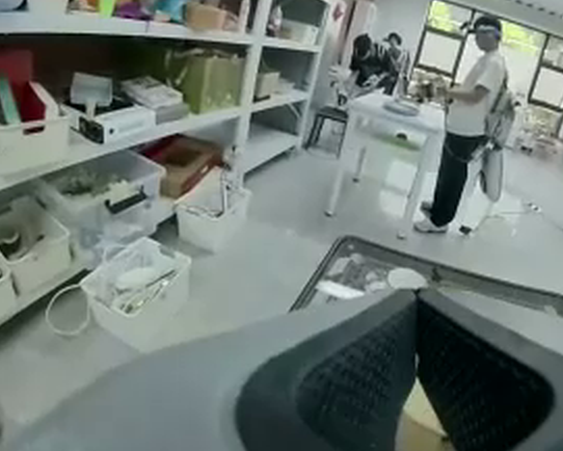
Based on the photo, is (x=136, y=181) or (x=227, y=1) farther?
(x=227, y=1)

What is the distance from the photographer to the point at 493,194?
71.00 inches

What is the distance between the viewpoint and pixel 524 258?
6.073 ft

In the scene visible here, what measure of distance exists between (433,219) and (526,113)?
3.310 metres

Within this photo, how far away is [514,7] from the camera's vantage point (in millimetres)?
2930

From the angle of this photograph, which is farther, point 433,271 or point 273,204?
point 273,204

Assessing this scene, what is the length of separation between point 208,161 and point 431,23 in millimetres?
3975

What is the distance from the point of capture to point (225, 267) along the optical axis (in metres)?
1.665

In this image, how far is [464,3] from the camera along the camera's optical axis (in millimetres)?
3256

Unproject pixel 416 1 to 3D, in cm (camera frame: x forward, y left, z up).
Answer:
(361.7, -180.6, 335.6)

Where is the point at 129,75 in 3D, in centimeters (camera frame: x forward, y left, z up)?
(166.7, 87.9, 74.6)

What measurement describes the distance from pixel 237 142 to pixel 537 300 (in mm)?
1776

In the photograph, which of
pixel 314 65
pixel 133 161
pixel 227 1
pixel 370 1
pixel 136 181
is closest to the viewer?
pixel 136 181

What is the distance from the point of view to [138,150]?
193.6cm

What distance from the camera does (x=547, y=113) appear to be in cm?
333.1

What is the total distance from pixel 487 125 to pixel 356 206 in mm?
1117

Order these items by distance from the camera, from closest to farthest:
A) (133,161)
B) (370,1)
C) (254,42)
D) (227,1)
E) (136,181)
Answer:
(136,181) → (133,161) → (254,42) → (227,1) → (370,1)

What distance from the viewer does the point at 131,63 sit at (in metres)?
1.630

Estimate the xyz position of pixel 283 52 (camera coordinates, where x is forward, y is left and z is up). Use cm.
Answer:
(262.7, 6.7, 151.3)

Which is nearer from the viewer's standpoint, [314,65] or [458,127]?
[458,127]

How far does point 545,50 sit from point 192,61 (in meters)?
4.734

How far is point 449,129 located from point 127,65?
1.958 meters

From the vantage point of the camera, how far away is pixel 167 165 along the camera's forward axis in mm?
1841
